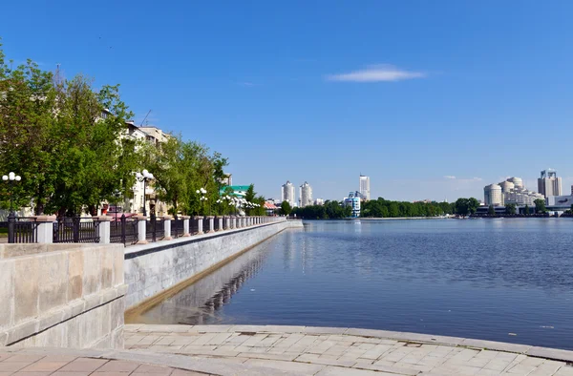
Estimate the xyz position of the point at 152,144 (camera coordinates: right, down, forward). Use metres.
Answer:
(-14.77, -4.78, 58.97)

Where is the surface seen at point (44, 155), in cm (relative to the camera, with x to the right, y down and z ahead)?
(-1473, -200, 3259)

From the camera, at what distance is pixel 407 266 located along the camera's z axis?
34.0m

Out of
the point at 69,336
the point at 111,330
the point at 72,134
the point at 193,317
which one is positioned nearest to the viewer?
the point at 69,336

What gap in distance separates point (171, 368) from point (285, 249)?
4669 cm

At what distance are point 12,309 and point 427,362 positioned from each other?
262 inches

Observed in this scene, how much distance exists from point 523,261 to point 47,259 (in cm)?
3638

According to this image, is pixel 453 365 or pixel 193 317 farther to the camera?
pixel 193 317

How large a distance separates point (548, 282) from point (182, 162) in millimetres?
40405

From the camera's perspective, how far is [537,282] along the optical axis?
25.7 meters

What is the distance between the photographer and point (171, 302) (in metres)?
19.7

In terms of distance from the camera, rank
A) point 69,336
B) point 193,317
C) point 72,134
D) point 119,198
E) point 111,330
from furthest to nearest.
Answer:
point 119,198 → point 72,134 → point 193,317 → point 111,330 → point 69,336

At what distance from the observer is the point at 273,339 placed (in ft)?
36.6

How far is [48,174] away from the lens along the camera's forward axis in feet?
112

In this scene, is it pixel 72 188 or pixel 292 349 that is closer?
pixel 292 349

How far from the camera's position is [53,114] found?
3722 cm

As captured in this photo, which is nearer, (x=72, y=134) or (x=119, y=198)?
(x=72, y=134)

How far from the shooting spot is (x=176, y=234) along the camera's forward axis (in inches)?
1029

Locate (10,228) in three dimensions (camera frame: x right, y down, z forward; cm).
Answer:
(-794, 117, 1539)

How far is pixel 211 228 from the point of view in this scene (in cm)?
3609

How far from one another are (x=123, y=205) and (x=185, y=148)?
13624 mm

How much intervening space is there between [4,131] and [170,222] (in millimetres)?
9566

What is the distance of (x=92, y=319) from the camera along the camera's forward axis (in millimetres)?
9141
